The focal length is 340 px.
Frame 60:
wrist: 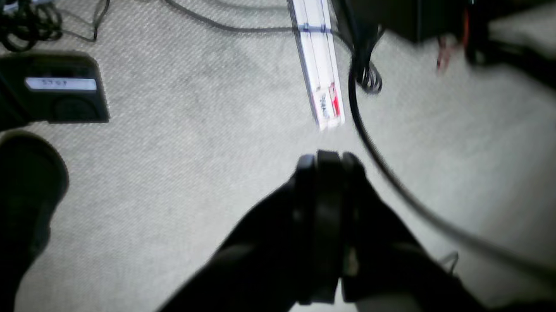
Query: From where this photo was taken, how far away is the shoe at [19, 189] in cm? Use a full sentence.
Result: The distance between the lens and the shoe at [19, 189] is 80.9 cm.
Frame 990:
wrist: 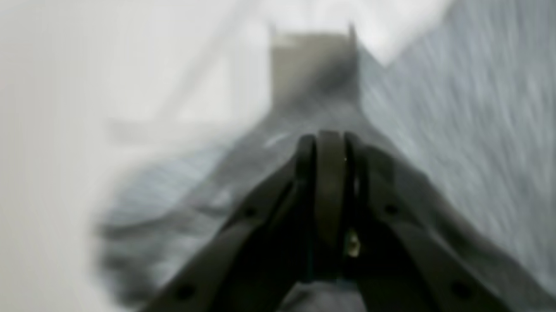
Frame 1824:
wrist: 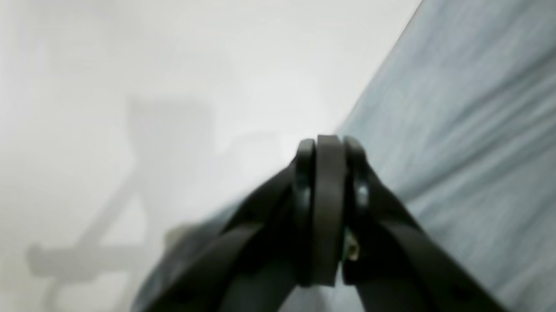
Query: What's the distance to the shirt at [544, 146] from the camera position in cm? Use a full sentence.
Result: The distance from the camera to the shirt at [544, 146] comes out to 21.5 cm.
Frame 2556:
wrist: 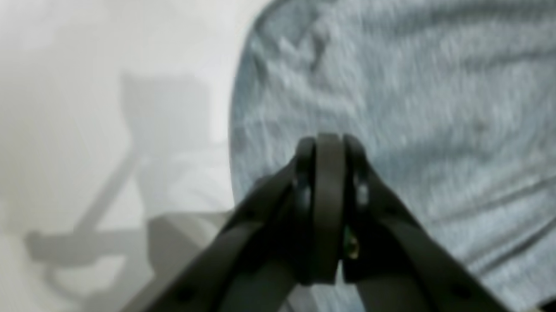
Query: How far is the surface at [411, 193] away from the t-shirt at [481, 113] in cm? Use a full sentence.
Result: The surface at [411, 193] and the t-shirt at [481, 113] are 6.5 cm apart.
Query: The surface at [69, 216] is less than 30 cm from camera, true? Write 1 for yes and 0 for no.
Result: 1
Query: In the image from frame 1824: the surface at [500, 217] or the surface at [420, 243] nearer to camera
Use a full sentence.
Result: Of the surface at [500, 217] and the surface at [420, 243], the one in front from the camera's view is the surface at [420, 243].
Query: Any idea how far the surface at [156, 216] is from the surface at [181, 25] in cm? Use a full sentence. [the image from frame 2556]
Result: The vector from the surface at [156, 216] to the surface at [181, 25] has a length of 10.0 cm.
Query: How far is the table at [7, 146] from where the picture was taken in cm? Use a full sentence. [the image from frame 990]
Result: The table at [7, 146] appears at a camera distance of 19.0 cm.
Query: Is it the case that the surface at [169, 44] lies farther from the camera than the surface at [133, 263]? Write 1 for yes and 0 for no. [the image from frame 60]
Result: 0
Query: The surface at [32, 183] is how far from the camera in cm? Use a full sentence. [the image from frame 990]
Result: The range from the camera to the surface at [32, 183] is 19.3 cm.
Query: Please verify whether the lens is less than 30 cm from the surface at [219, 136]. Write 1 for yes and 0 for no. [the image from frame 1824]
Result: 1
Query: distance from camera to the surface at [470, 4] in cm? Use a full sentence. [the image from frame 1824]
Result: The depth of the surface at [470, 4] is 22.5 cm.
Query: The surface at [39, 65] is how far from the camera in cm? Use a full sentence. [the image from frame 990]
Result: As far as I can tell, the surface at [39, 65] is 17.7 cm from the camera.
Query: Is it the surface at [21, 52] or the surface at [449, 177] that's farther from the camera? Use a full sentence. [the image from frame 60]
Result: For the surface at [21, 52] versus the surface at [449, 177], the deeper object is the surface at [449, 177].
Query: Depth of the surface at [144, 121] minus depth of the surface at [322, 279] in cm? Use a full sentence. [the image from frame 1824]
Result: The depth of the surface at [144, 121] exceeds that of the surface at [322, 279] by 9.6 cm.
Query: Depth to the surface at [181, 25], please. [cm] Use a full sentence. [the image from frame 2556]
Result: The camera sees the surface at [181, 25] at a depth of 19.1 cm.
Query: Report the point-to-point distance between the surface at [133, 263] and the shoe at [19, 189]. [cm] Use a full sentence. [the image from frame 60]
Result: The distance separating the surface at [133, 263] and the shoe at [19, 189] is roughly 39.2 cm.
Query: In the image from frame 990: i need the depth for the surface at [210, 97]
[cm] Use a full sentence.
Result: From where the picture was taken, the surface at [210, 97] is about 16.6 cm away.
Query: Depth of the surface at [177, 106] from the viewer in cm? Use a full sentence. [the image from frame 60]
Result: The z-distance from the camera to the surface at [177, 106] is 86.2 cm.
